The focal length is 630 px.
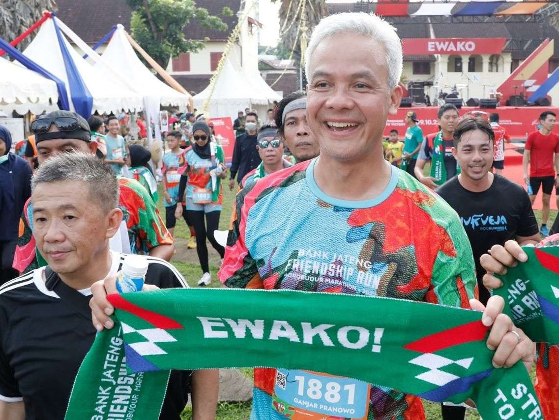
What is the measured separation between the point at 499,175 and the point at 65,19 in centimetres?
5030

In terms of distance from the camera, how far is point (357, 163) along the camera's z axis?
215cm

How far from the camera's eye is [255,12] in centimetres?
4648

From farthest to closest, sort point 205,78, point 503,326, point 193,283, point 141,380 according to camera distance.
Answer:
point 205,78
point 193,283
point 141,380
point 503,326

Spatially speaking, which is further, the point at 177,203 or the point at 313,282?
the point at 177,203

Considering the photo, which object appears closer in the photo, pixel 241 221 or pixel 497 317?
pixel 497 317

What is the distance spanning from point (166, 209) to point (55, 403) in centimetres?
821

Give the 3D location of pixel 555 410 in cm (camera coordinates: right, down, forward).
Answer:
(109, 79, 248)

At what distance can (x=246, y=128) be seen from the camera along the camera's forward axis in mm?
11605

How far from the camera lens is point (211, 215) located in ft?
29.2

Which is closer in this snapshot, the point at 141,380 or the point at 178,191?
the point at 141,380

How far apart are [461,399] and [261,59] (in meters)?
69.3

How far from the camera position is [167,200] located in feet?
34.2

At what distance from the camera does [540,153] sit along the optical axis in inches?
451

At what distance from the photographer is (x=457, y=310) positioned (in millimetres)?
1939

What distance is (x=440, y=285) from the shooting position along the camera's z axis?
6.67 ft

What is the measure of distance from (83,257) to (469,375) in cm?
142

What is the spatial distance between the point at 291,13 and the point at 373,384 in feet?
118

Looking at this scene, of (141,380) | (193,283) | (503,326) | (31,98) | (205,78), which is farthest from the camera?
(205,78)

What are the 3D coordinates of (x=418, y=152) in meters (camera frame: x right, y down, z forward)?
(3.23, -1.34, 14.69)

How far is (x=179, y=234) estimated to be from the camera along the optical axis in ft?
40.7

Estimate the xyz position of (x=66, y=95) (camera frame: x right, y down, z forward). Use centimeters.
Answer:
(-433, -233, 1287)

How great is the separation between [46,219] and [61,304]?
0.32 metres
